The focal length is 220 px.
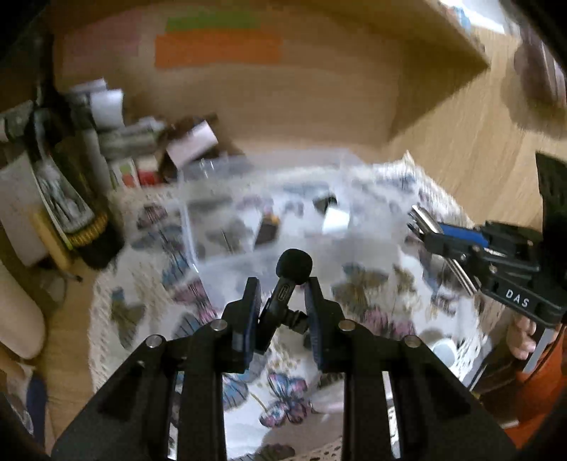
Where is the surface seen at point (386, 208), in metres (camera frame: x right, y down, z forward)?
(0.181, -0.035, 0.351)

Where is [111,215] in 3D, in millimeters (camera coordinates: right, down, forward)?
(-221, -17, 215)

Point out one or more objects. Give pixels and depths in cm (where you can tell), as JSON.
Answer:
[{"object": "butterfly cloth", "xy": [368, 287], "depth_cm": 22.9}, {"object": "bin", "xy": [226, 255]}]

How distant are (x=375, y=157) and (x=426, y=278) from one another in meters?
0.376

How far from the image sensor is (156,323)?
6.58 inches

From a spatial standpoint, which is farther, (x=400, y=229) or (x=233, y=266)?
(x=400, y=229)

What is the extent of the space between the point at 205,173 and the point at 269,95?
19.4cm

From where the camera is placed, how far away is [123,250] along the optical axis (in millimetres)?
216

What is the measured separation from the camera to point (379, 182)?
0.420 m

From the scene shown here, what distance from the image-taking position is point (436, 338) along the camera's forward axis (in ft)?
0.587

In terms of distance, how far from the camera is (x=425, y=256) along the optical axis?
0.896 ft

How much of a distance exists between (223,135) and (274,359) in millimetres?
351

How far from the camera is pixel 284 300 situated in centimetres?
10.7

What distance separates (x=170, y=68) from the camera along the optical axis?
9.25 inches

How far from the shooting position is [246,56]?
26.9 cm

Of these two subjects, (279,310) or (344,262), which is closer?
(279,310)

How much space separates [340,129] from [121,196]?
1.416ft
